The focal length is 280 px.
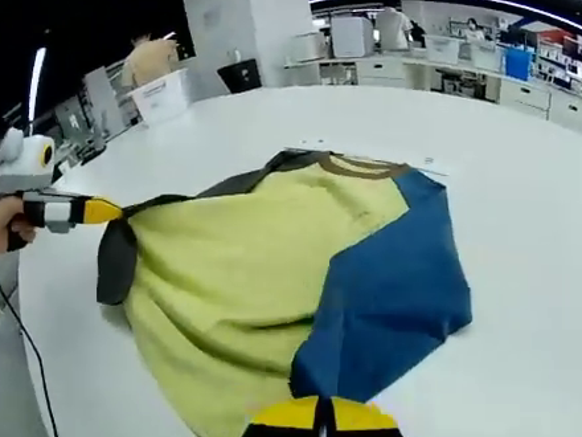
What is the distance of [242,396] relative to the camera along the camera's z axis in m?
0.17

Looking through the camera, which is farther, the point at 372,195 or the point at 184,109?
the point at 184,109

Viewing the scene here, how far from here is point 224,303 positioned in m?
0.23

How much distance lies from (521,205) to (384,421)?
1.139 feet

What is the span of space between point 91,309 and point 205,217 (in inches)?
7.74

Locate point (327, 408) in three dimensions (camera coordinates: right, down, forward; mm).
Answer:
(14, 77, 94)

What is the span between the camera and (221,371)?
0.19 metres

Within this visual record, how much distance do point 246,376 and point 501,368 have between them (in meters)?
0.19

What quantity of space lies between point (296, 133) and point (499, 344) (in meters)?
0.53

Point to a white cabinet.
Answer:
[242,0]

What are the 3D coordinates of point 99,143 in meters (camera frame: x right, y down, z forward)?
(-1.038, -0.453, 1.228)

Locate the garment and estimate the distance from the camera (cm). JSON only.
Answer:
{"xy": [242, 291], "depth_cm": 24.2}

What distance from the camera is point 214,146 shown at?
63.6cm

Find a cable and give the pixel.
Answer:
(41, 366)

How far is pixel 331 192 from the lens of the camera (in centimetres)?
35.3

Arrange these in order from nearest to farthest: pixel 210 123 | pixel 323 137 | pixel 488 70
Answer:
1. pixel 323 137
2. pixel 210 123
3. pixel 488 70

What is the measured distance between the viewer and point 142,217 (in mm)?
296

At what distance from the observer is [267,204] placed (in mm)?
353

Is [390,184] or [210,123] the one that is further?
[210,123]

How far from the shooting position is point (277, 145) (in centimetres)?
54.5
